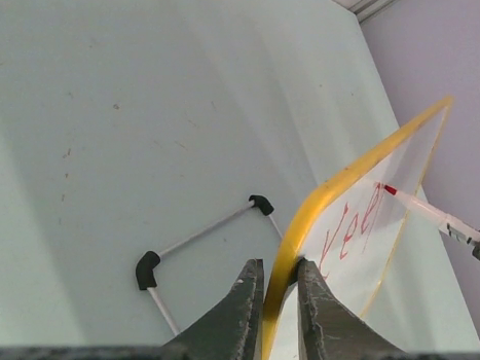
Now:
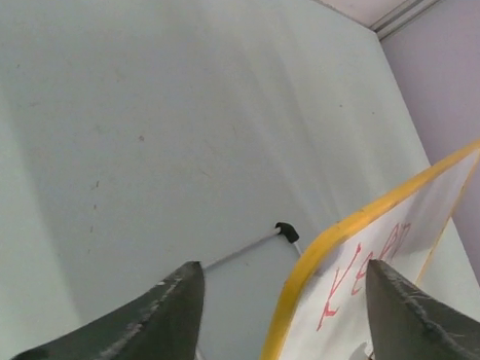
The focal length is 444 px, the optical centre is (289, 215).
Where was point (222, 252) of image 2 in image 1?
[200, 226]
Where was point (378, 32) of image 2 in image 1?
[358, 14]
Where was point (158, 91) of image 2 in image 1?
[134, 58]
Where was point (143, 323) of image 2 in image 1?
on the gripper
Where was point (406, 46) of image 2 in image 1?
[384, 29]
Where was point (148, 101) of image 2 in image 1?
[123, 68]
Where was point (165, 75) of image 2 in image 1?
[141, 43]
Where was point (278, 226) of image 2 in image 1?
[251, 199]
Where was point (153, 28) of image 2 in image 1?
out of view
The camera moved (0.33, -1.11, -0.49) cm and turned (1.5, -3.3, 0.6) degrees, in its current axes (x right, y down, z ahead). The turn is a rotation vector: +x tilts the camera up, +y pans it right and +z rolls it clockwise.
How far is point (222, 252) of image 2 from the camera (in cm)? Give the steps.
In image 1: (200, 226)
Lens distortion: small
With the camera's turn undone = (200, 226) rotated by (-1.5, 3.3, -0.6) degrees = (226, 238)
Disparity in y = 238 - 252 = -14 px
Pixels from centre = 238 - 215 = 23 px
Depth = (focal length * move down - pixels from centre * move ahead) / disparity = (444 * (-1.11) - 23 * (-0.49)) / (-14) = (-492.84 - (-11.27)) / (-14) = -481.57 / (-14) = 34.4 cm
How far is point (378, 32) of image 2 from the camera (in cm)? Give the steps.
In image 1: (358, 14)
Lens distortion: small
With the camera's turn undone = (358, 14) rotated by (-1.5, 3.3, -0.6) degrees = (381, 25)
Disparity in y = 25 - 32 = -7 px, too small to triangulate
Depth ≈ 83.5 cm
